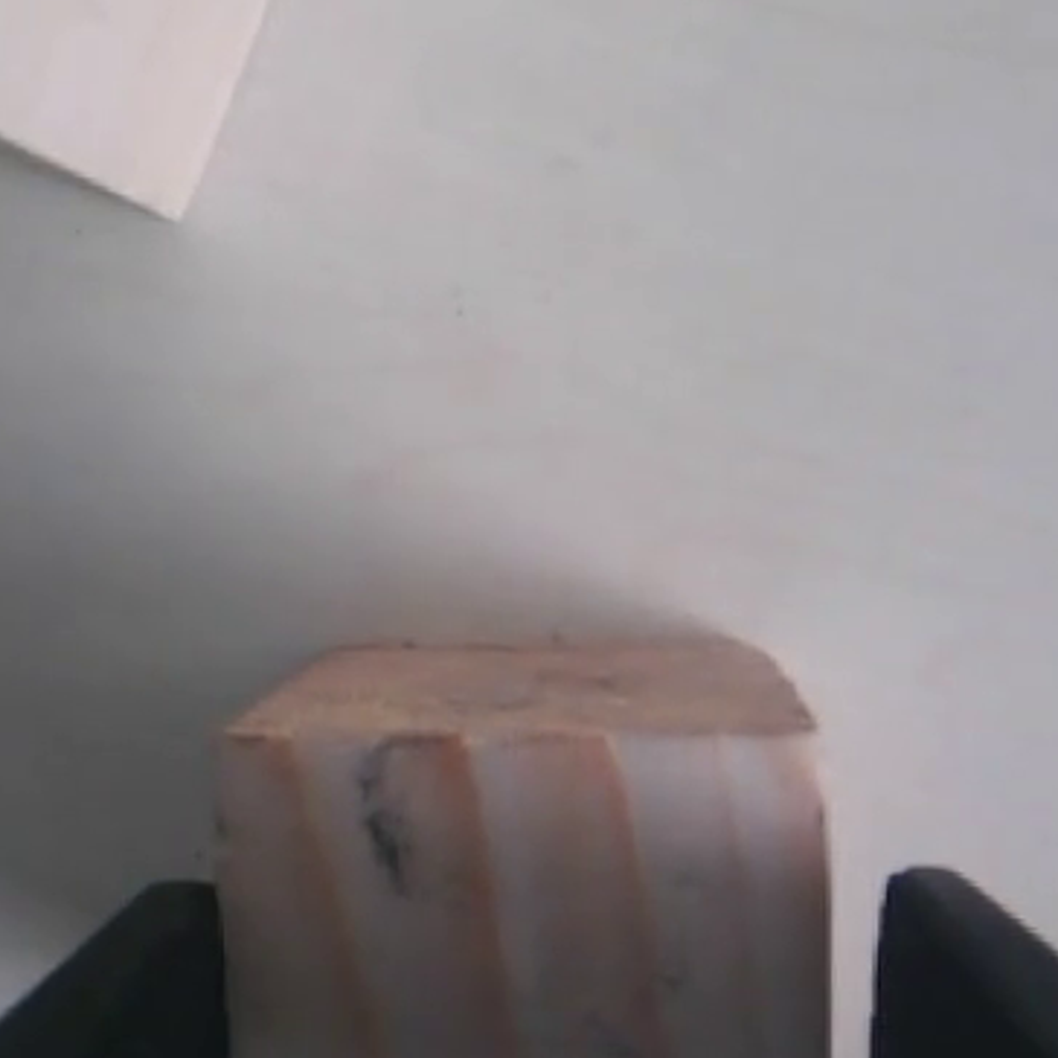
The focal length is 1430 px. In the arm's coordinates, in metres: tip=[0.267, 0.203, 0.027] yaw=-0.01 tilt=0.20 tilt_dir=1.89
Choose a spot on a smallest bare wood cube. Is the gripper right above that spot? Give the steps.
Smallest bare wood cube: at (524, 873)
Where the gripper would land: (554, 984)
Gap right in the picture ≈ -0.003 m
Gap up in the picture ≈ 0.012 m
Picture right, in the arm's axes = (cos(yaw), sin(yaw)) = (cos(-0.01), sin(-0.01)) = (1.000, -0.010)
Picture up, in the arm's axes = (-sin(yaw), cos(yaw)) = (0.010, 1.000)
Move = gap right * picture right + gap up * picture up = -0.003 * (1.000, -0.010) + 0.012 * (0.010, 1.000) = (-0.003, 0.012) m
New position = tip + move = (0.267, 0.203) + (-0.003, 0.012) = (0.264, 0.215) m
Length of the move = sqrt((-0.003)^2 + 0.012^2) = 0.012 m
Lined up (within 0.02 m)? 0.012 < 0.02, so yes
